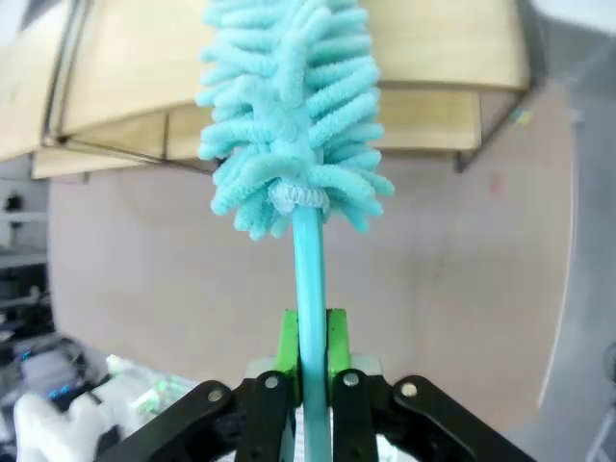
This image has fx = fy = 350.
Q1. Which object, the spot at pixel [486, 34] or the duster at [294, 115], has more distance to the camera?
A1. The spot at pixel [486, 34]

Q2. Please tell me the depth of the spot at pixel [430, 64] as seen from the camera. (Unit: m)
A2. 0.180 m

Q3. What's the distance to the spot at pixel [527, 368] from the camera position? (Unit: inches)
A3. 18.3 in

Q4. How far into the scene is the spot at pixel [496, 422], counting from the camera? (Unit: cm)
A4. 48.5 cm

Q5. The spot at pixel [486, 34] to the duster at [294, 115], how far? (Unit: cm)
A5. 15.1 cm

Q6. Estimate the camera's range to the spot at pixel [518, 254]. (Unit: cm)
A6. 46.5 cm

